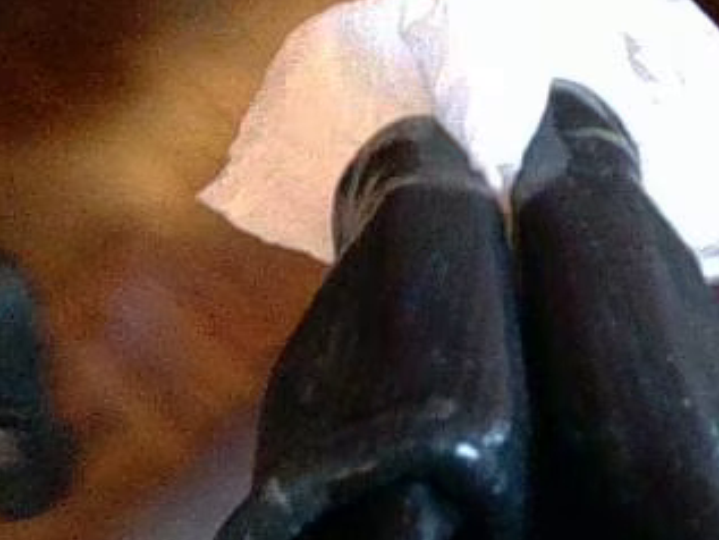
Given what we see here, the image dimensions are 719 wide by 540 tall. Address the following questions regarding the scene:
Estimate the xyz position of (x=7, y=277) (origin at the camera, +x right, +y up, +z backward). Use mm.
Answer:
(-228, -5, -620)

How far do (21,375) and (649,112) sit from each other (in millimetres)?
574

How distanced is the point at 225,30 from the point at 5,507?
0.351m

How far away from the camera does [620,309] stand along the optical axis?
0.189 ft

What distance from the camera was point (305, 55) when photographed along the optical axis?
0.348 ft

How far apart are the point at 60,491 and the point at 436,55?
614 millimetres

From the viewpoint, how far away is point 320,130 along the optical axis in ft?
0.346

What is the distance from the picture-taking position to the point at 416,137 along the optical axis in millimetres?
77

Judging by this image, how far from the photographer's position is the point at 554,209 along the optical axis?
6.7 cm

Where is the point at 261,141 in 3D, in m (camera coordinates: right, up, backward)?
(-0.012, 0.016, -0.111)

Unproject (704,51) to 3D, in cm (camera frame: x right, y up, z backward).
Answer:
(4.5, 2.9, -11.5)

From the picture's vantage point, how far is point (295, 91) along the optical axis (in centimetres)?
10.7

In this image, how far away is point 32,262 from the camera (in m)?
0.630

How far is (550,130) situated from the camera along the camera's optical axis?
81 millimetres

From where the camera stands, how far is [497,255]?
0.062 meters
